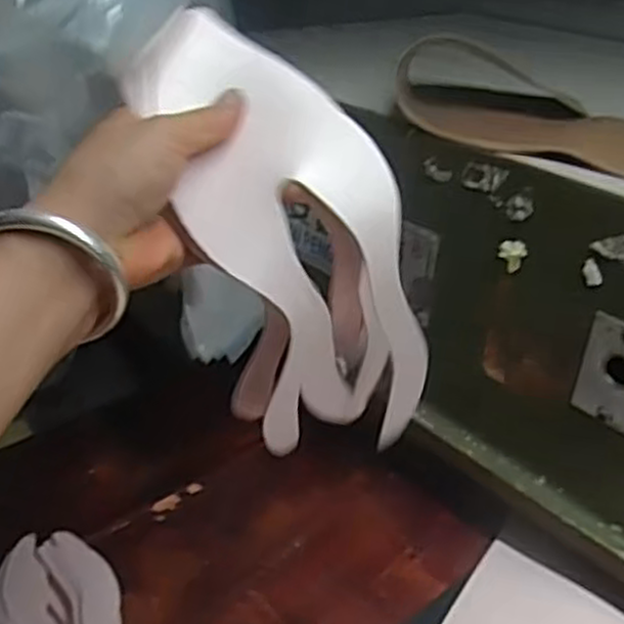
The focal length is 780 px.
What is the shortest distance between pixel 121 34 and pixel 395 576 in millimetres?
544

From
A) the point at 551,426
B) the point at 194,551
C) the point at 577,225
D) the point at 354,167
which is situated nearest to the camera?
the point at 354,167

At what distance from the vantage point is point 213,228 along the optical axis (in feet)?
1.171

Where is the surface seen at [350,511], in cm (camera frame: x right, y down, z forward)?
(3.8, 20.1, 77.8)

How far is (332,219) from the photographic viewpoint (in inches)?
14.57

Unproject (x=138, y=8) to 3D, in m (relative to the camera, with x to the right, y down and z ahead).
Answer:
(-0.076, -0.133, 0.340)

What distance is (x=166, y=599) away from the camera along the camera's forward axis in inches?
27.03

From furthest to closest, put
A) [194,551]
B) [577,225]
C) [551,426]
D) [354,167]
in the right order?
[194,551], [551,426], [577,225], [354,167]

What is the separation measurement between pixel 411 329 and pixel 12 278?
20.4 cm

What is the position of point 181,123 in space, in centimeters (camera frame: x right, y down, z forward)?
(-5.8, -8.4, 34.3)

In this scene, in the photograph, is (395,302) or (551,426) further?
(551,426)

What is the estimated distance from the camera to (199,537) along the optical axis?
757 millimetres

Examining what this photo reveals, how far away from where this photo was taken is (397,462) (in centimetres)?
83.2

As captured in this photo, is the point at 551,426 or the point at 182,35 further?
the point at 551,426

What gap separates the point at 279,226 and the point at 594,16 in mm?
1897

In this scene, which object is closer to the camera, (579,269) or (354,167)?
(354,167)

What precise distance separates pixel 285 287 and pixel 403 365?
0.295 ft

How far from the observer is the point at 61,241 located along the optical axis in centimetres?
31.1

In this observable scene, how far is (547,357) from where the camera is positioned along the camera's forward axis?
655 millimetres

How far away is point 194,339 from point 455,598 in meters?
0.324

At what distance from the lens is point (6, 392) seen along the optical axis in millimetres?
302

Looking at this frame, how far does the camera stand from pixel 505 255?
25.58 inches

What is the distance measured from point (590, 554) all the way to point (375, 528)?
0.201m
